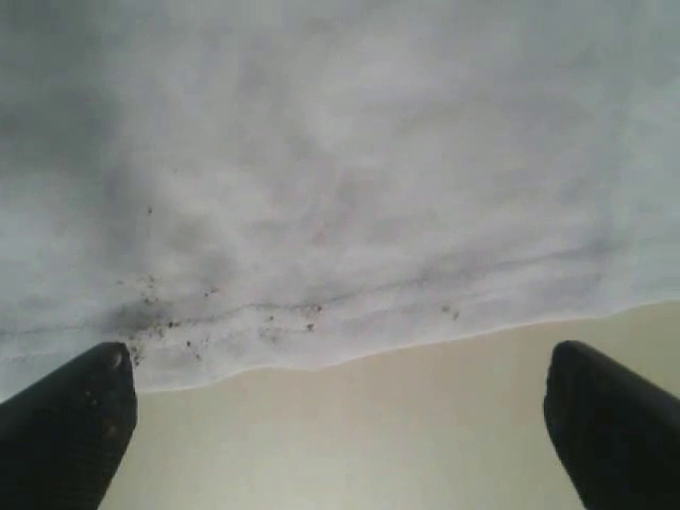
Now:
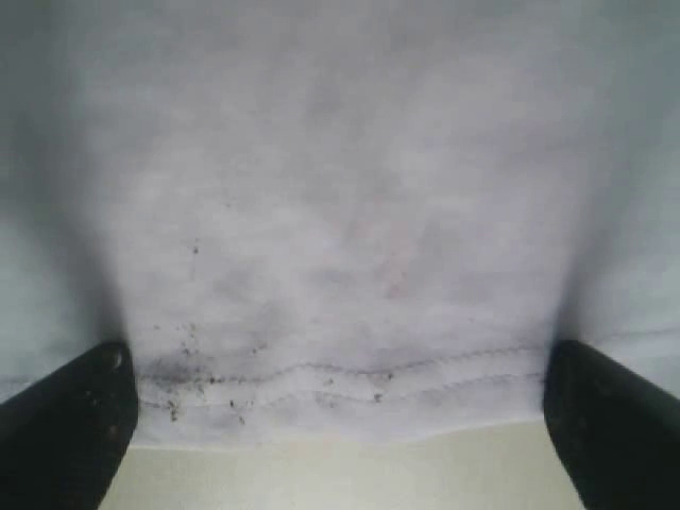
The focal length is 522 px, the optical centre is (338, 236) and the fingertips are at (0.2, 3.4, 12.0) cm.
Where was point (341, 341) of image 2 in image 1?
[277, 282]
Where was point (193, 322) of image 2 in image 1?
[152, 274]
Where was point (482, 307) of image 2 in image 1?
[391, 246]
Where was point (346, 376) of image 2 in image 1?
[284, 312]
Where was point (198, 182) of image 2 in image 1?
[149, 153]
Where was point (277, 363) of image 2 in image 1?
[226, 305]
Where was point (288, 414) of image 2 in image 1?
[238, 349]
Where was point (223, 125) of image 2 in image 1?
[168, 103]
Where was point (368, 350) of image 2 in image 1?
[300, 287]
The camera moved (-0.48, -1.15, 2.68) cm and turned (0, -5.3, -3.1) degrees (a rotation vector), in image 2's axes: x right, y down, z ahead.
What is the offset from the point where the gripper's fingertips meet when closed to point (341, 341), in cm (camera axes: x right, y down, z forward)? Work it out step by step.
Same point in image 1: (277, 282)
Lens distortion: small
Without the rotation = (277, 282) rotated by (0, 5.3, 3.1) degrees = (323, 280)
Shift in y = 280 − 341 = -61 px
Pixels from centre = 280 − 236 = 44 px
Depth = (focal length × move down − pixels from centre × move ahead) / shift = (522 × (-1.15) − 44 × 2.68) / (-61) = (-600.3 − 117.92) / (-61) = -718.22 / (-61) = 11.8 cm
Right of the camera = (x − centre x) × depth / focal length = (341 − 338) × 11.8 / 522 = 0.1 cm
Down from the camera = (y − centre y) × depth / focal length = (341 − 236) × 11.8 / 522 = 2.4 cm
From the fingertips = (right, down, depth) − fingertips = (0.1, 2.4, 11.8) − (0.2, 3.4, 12.0) = (-0.1, -1.0, -0.2) cm
Would closing now pinch that exact spot? maybe
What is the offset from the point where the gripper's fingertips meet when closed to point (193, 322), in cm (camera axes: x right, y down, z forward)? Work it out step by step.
Same point in image 1: (152, 274)
Lens distortion: small
Without the rotation = (152, 274) rotated by (0, 5.3, 3.1) degrees = (203, 264)
Shift in y = 264 − 322 = -58 px
Pixels from centre = 264 − 236 = 28 px
Depth = (focal length × move down − pixels from centre × move ahead) / shift = (522 × (-1.15) − 28 × 2.68) / (-58) = (-600.3 − 75.04) / (-58) = -675.34 / (-58) = 11.6 cm
Right of the camera = (x − centre x) × depth / focal length = (193 − 338) × 11.6 / 522 = -3.2 cm
Down from the camera = (y − centre y) × depth / focal length = (322 − 236) × 11.6 / 522 = 1.9 cm
From the fingertips = (right, down, depth) − fingertips = (-3.2, 1.9, 11.6) − (0.2, 3.4, 12.0) = (-3.4, -1.5, -0.4) cm
Would closing now pinch that exact spot? maybe
